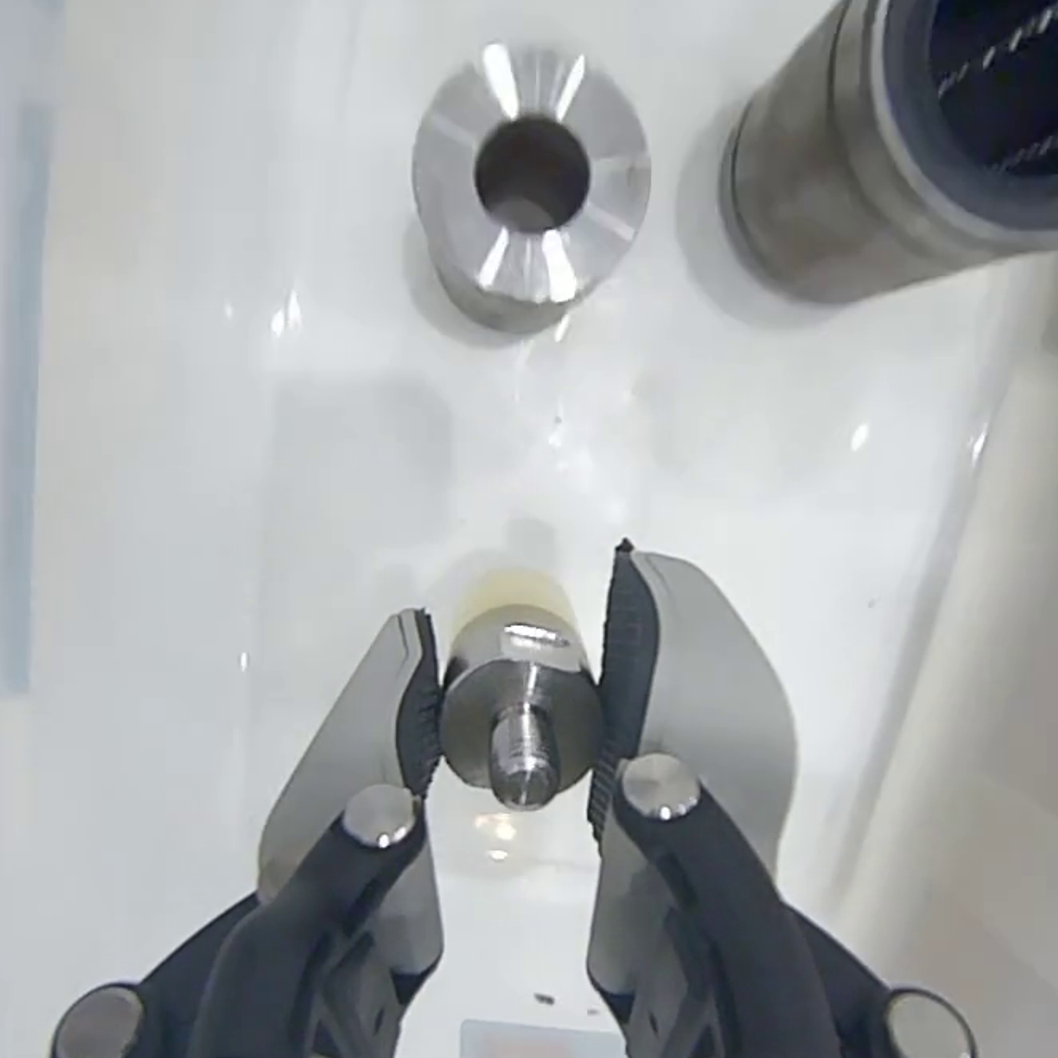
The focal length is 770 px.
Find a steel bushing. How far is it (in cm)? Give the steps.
Pixel: (527, 195)
Opposite edges: (435, 95), (610, 270)
Apparent span = √((610 - 435)² + (270 - 95)²) = 247 px
Real span ≈ 3.8 cm
Distance = focal length · real span / apparent span = 770 · 3.8 / 247 = 11.8 cm
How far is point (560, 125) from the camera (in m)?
0.12
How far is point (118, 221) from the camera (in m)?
0.16
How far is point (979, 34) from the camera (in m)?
0.12
